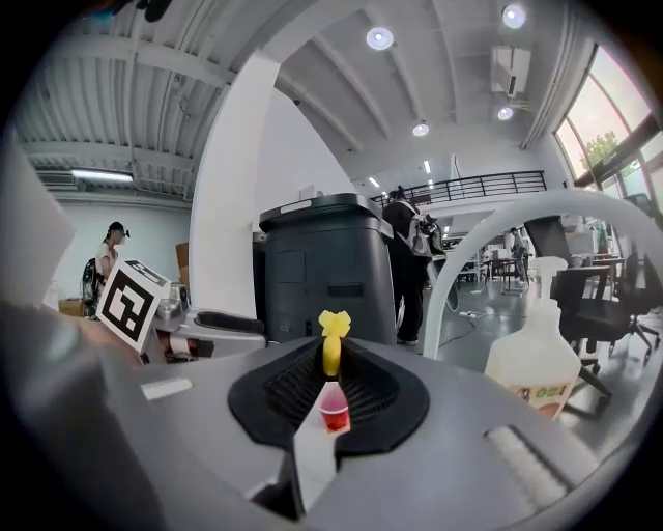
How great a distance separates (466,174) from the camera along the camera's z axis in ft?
12.972

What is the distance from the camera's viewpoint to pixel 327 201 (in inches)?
18.87

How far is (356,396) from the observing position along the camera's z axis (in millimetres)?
79

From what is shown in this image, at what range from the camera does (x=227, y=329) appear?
0.625 ft

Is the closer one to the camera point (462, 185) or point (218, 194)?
point (218, 194)

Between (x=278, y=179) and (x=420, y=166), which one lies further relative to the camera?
(x=420, y=166)

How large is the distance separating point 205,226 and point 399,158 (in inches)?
242.84

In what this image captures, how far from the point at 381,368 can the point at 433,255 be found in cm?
136.8

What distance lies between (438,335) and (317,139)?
3213mm

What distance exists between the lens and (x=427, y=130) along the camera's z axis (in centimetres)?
356.3

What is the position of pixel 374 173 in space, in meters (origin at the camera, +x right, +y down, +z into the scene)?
(1.499, -3.297, 5.465)

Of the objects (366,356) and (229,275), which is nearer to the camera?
(366,356)

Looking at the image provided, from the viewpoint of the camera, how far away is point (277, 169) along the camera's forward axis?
1.667 metres

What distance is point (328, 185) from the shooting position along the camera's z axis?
2.518 meters

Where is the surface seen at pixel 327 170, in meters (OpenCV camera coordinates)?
(-0.134, -1.579, 2.551)

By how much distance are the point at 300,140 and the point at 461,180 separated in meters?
5.126

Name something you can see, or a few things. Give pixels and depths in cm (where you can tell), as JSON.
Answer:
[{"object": "brush", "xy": [333, 344], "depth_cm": 9.9}, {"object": "cup", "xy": [335, 411]}]

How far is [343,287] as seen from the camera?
516 millimetres
